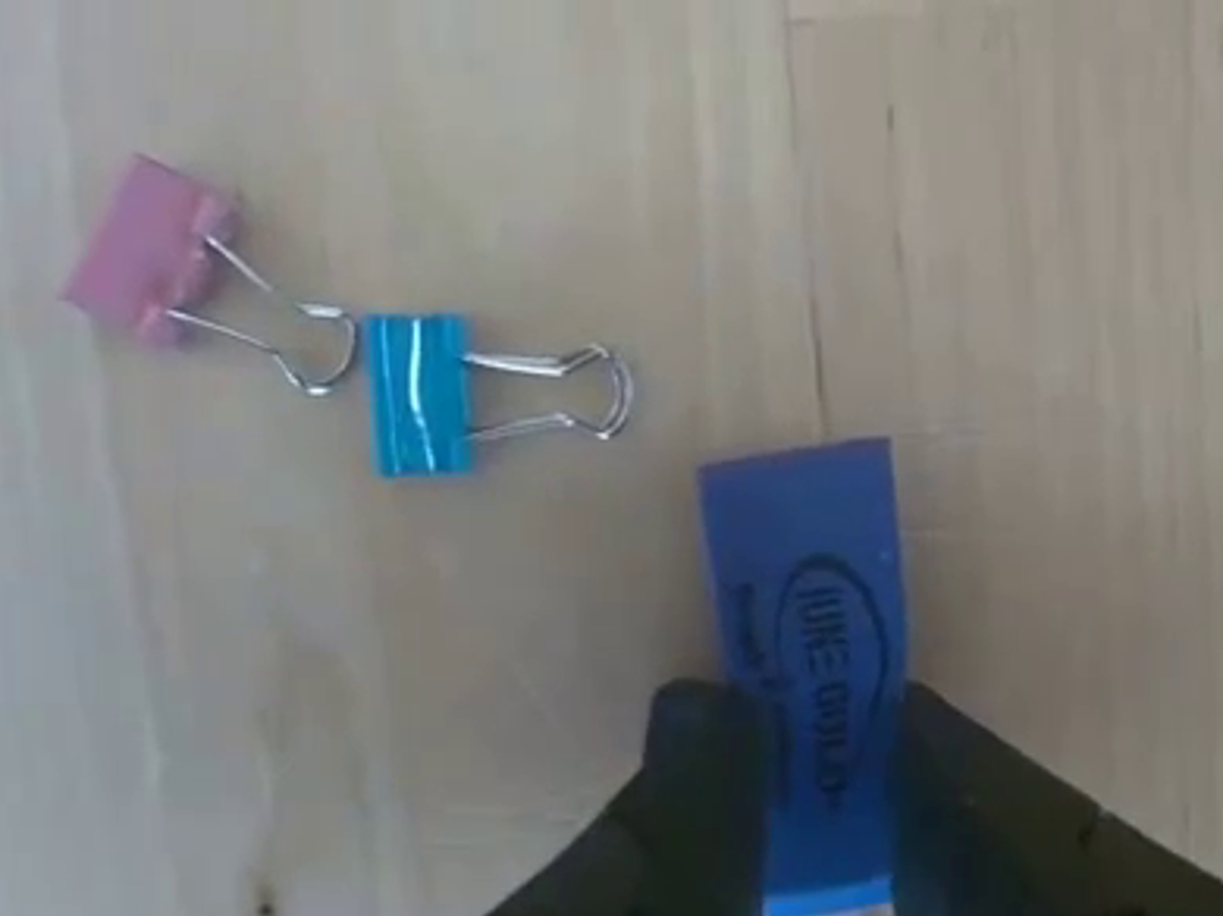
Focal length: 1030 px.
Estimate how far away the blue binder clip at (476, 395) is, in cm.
8.0
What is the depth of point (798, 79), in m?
0.08
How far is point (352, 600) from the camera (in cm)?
8.4
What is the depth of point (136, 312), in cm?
7.8
